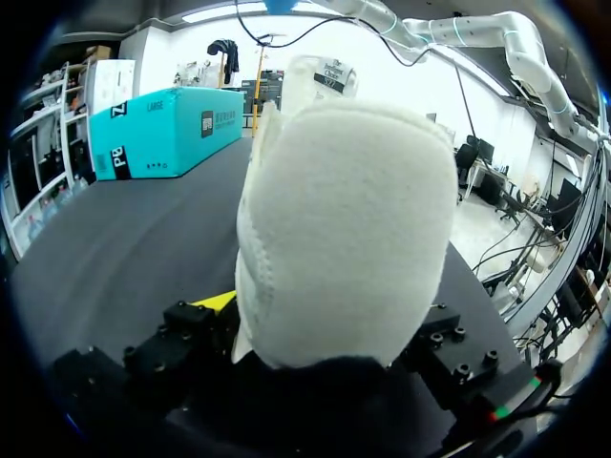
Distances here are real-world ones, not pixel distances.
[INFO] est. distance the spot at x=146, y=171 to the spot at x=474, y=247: 247.5 centimetres.
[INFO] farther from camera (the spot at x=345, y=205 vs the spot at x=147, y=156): The spot at x=147, y=156.
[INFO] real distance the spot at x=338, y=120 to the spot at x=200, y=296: 13.8 centimetres.
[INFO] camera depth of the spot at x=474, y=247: 160.1 centimetres.
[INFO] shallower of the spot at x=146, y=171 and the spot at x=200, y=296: The spot at x=200, y=296.
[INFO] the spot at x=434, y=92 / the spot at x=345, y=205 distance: 376.3 centimetres.
